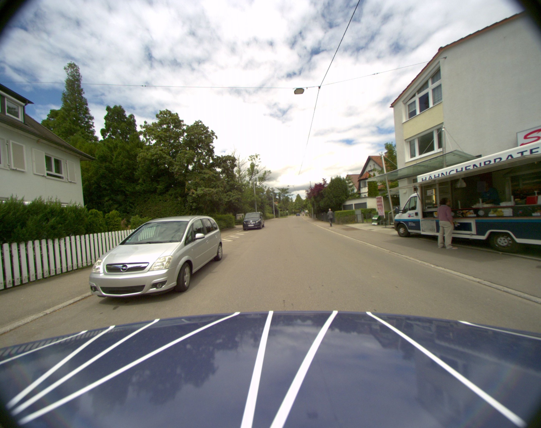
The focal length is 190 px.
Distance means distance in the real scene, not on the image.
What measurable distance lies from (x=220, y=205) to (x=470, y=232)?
680 inches

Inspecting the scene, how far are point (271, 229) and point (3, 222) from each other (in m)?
15.9

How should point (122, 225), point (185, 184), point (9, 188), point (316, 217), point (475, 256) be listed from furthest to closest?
point (316, 217) > point (185, 184) > point (9, 188) > point (122, 225) > point (475, 256)

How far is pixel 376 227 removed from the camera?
15327 mm

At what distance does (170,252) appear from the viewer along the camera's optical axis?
13.0 ft

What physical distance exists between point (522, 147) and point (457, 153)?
2.47m

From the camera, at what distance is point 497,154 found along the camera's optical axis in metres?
8.71

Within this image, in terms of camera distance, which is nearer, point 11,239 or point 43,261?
point 11,239

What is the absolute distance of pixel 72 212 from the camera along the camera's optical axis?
585 cm

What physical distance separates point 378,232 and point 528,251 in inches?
298

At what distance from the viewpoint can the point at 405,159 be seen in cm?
1322

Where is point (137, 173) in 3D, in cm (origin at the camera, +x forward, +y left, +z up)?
(1542, 1086, 348)

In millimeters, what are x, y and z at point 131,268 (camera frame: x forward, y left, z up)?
(3444, 2547, -951)

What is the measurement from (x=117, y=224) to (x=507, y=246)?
12651 mm

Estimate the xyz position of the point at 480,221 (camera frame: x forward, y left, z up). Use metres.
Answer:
(5.72, -6.28, -0.15)

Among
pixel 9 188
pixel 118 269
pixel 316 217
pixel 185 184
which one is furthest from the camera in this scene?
pixel 316 217

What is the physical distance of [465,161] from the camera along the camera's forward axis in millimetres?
9945

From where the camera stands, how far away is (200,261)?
4904 mm

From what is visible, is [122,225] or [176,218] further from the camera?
[176,218]

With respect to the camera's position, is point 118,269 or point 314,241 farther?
point 314,241

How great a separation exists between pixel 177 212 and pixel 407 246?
1666 centimetres

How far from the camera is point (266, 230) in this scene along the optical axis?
19025 mm

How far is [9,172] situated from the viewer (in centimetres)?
936
